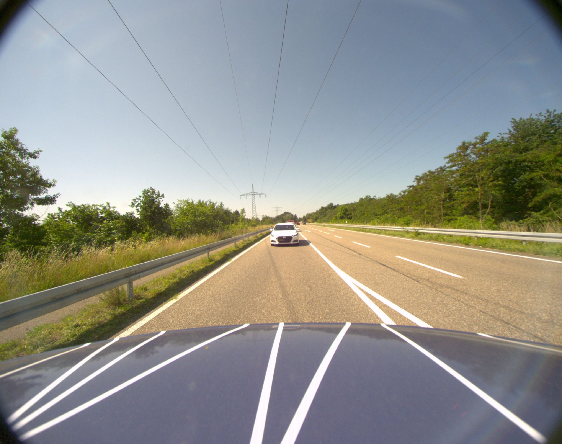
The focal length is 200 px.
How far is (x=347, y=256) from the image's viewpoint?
892 centimetres

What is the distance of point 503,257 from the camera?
7.42 metres

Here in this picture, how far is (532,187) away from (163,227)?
34.8 m

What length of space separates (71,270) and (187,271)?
3178 millimetres

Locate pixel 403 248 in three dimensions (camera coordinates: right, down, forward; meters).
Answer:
(6.39, 1.31, 10.42)

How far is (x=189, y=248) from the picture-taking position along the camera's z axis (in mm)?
12390

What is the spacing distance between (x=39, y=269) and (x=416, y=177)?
3543cm

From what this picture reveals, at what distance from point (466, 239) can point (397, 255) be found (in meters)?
4.40

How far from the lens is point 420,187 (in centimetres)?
2713

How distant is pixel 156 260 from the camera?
9.37 metres

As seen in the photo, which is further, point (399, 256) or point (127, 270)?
point (399, 256)

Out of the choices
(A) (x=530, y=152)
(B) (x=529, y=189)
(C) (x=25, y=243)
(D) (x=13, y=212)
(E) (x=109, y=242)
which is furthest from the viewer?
(B) (x=529, y=189)

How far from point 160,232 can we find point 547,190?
31.9m

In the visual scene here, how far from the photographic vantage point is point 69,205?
1319 cm

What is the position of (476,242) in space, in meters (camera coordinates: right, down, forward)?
(9.53, 0.87, 9.70)

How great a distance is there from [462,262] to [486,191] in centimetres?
1745

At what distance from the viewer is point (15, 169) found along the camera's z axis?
10.7 metres

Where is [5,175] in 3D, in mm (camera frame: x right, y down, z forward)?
(-14507, -2530, 10349)

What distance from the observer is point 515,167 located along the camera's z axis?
62.1ft

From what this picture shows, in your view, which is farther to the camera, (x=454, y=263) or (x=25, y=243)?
(x=25, y=243)

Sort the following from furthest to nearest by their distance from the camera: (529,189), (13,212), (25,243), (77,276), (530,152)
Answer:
(529,189), (530,152), (25,243), (13,212), (77,276)

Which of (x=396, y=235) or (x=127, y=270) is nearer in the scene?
(x=127, y=270)

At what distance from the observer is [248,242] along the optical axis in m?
15.8
